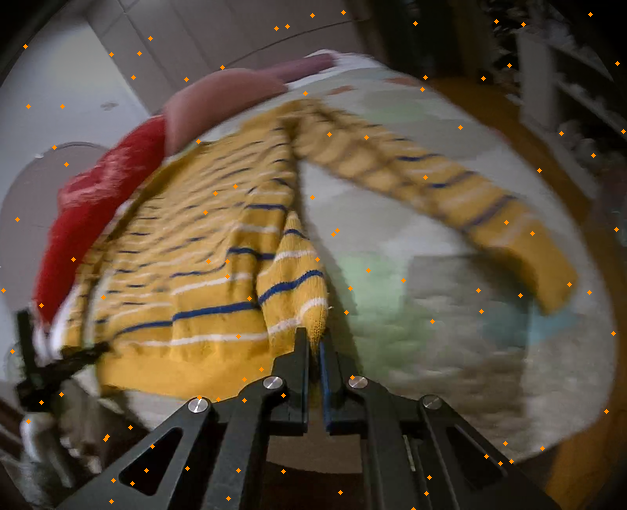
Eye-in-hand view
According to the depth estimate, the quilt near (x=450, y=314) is 13.4cm from the camera.
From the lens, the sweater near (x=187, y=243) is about 26.4cm away.
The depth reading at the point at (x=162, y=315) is 20.7cm.
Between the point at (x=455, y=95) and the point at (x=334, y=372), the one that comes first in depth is the point at (x=334, y=372).
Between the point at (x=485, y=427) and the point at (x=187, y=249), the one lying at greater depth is the point at (x=187, y=249).
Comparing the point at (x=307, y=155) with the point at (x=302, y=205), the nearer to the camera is the point at (x=302, y=205).
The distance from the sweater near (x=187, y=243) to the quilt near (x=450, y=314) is 27.7cm.
